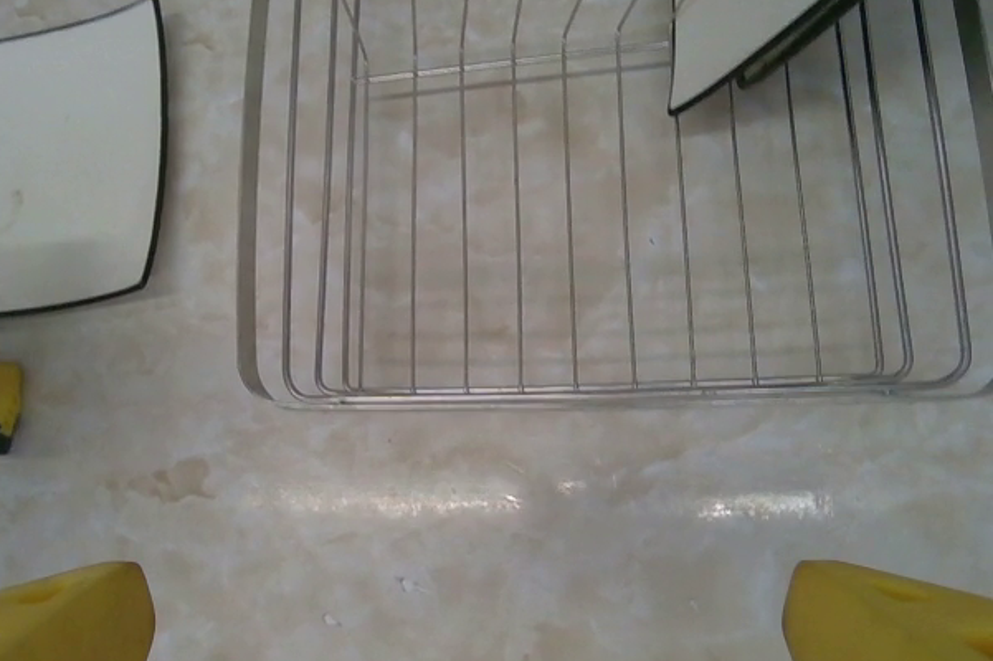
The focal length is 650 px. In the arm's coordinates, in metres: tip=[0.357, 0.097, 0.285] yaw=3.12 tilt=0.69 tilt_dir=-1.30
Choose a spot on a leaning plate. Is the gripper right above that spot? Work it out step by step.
Leaning plate: at (779, 12)
Spot straight below the gripper: (579, 513)
Offset right in the picture ≈ 0.099 m
Offset up in the picture ≈ 0.215 m
Picture right, in the arm's axes = (cos(yaw), sin(yaw)) = (cos(3.12), sin(3.12)) = (-1.000, 0.022)
Picture up, in the arm's axes = (-sin(yaw), cos(yaw)) = (-0.022, -1.000)
Move = offset right · picture right + offset up · picture up = 0.099 · (-1.000, 0.022) + 0.215 · (-0.022, -1.000) = (-0.104, -0.213) m
Target = tip + move = (0.357, 0.097) + (-0.104, -0.213) = (0.253, -0.116) m
Distance to move = √((-0.104)² + (-0.213)²) = 0.237 m
Lined up (within 0.02 m)? 0.237 ≥ 0.02, so no
